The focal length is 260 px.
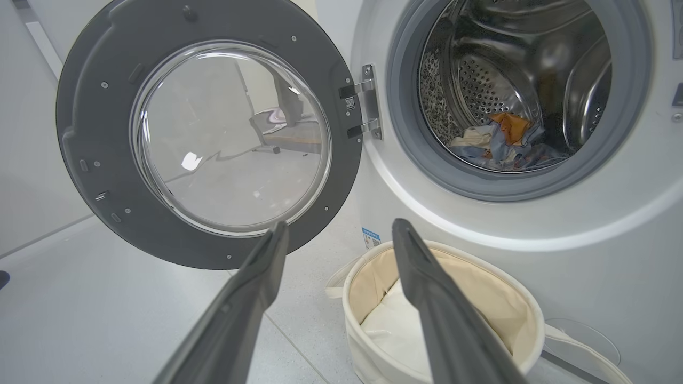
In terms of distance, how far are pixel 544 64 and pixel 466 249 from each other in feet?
1.48

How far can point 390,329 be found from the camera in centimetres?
50.1

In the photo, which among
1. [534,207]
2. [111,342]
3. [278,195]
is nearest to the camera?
[534,207]

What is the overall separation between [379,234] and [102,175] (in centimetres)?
57.0

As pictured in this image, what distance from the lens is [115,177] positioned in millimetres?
355

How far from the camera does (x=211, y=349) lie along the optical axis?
0.06m

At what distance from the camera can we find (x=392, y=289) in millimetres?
576

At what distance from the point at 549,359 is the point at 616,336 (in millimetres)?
152

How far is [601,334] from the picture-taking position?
364mm

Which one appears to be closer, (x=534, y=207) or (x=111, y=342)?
(x=534, y=207)

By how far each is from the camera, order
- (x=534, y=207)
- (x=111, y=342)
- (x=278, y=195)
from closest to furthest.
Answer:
(x=534, y=207), (x=278, y=195), (x=111, y=342)

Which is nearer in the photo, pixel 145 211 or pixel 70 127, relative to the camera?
pixel 70 127

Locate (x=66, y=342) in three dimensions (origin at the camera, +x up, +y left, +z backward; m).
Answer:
(-0.473, 0.856, -0.764)

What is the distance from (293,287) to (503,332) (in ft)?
1.81

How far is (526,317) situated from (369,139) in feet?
1.36

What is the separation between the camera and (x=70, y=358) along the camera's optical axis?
0.70 meters

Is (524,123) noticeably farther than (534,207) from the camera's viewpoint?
Yes

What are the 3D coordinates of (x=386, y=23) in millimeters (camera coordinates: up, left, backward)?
(271, -76, -415)

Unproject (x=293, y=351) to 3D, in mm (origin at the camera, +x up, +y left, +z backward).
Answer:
(-374, 108, -604)

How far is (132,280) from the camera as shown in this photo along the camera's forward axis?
1.00 m

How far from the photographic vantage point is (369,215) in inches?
26.98

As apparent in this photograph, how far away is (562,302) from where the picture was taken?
0.39 m

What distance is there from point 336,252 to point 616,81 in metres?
0.78
